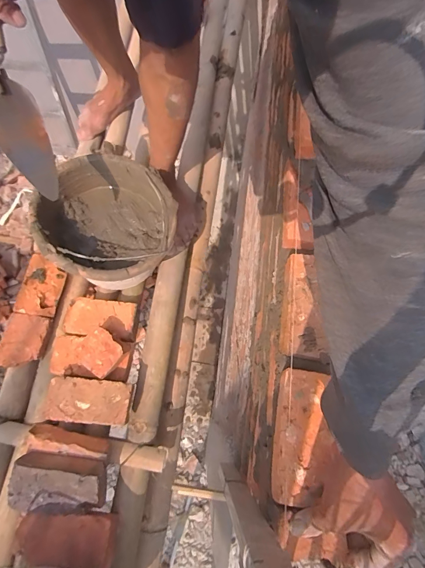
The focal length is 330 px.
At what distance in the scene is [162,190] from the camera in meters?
0.653

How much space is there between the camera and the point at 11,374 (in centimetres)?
65.7

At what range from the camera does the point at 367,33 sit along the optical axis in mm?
131

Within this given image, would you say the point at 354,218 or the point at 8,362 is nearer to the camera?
the point at 354,218

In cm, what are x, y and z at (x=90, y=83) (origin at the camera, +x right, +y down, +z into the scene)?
(-85.1, -139.8, 230.8)

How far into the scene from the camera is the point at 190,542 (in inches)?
76.61

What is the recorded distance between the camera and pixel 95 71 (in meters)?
2.264

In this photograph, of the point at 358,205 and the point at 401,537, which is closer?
the point at 358,205

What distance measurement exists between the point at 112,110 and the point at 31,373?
0.674 meters

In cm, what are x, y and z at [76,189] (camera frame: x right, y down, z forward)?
(-28.9, -20.0, 70.2)

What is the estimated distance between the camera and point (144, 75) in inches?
21.30

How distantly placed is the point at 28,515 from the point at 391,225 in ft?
2.182

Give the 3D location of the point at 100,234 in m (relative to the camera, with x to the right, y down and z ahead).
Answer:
(-0.236, -0.105, 0.700)

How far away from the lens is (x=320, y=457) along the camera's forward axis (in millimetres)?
401

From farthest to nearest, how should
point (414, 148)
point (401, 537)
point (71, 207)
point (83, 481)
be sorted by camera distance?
point (71, 207) > point (83, 481) > point (401, 537) > point (414, 148)

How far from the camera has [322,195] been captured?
0.765 feet

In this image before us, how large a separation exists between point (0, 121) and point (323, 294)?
1.609ft

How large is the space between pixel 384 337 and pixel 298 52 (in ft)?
0.602

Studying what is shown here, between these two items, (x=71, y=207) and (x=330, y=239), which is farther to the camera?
(x=71, y=207)

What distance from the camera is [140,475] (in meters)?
0.607

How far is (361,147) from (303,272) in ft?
1.080

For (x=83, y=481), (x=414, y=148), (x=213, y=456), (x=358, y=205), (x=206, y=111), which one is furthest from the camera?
(x=213, y=456)

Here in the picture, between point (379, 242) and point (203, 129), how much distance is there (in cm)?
84.4
